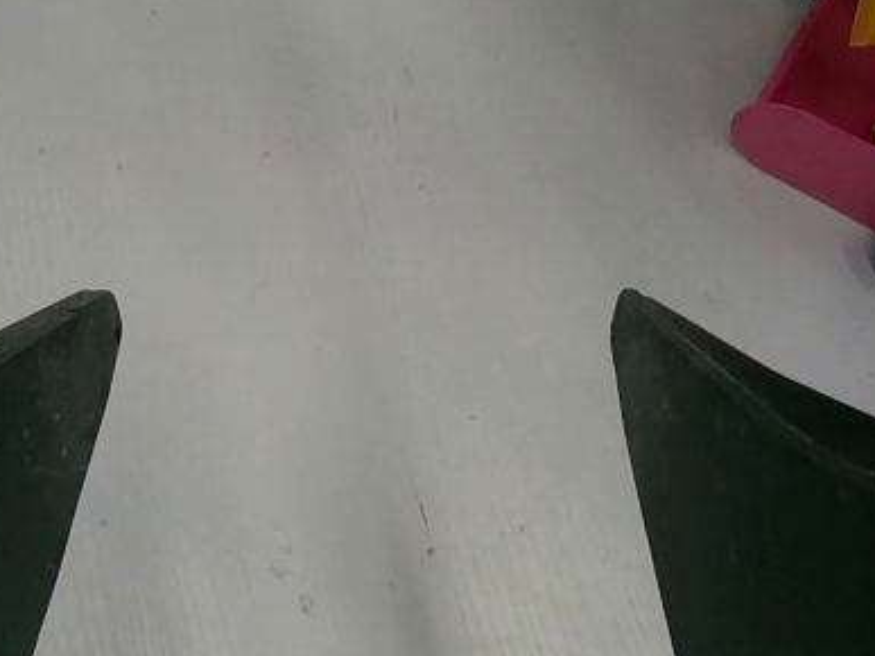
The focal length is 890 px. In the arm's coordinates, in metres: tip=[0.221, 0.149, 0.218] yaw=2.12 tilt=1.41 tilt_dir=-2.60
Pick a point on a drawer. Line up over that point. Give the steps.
Drawer: pixel (808, 150)
Where the gripper would land: (362, 539)
Gap right in the picture ≈ 0.184 m
Gap up in the picture ≈ 0.153 m
Picture right, in the arm's axes = (cos(yaw), sin(yaw)) = (cos(2.12), sin(2.12)) = (-0.522, 0.853)
Picture up, in the arm's axes = (-sin(yaw), cos(yaw)) = (-0.853, -0.522)
Move = gap right · picture right + gap up · picture up = 0.184 · (-0.522, 0.853) + 0.153 · (-0.853, -0.522) = (-0.227, 0.077) m
Target = tip + move = (0.221, 0.149) + (-0.227, 0.077) = (-0.006, 0.226) m
Length of the move = √((-0.227)² + 0.077²) = 0.240 m
Already lined up (within 0.02 m)? 0.240 ≥ 0.02, so no
